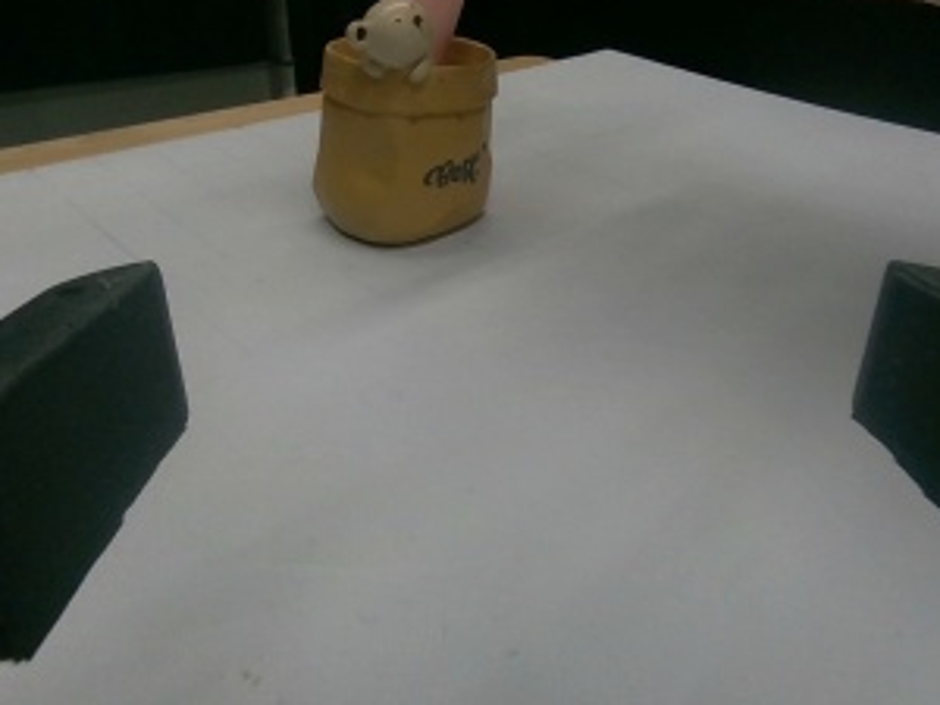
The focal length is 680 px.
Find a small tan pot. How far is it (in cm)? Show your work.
Pixel: (405, 133)
Edges: (320, 134), (486, 145)
Size in pixels = sqrt((486 - 320)^2 + (145 - 134)^2) = 166 px
Actual size ≈ 7.2 cm
Distance = focal length * actual size / size in pixels = 680 * 7.2 / 166 = 29.5 cm
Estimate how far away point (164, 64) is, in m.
1.535
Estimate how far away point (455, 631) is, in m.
0.153
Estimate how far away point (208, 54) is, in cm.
158.6
